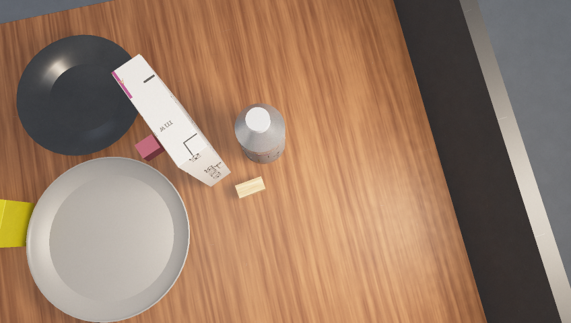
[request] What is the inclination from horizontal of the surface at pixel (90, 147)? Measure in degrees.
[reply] 24
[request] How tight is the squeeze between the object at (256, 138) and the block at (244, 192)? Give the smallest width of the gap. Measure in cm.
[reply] 2.1
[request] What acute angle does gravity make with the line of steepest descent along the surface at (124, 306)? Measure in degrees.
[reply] 68
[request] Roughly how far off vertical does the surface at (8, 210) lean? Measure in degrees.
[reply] 0
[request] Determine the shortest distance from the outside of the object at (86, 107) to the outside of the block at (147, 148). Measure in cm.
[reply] 2.6
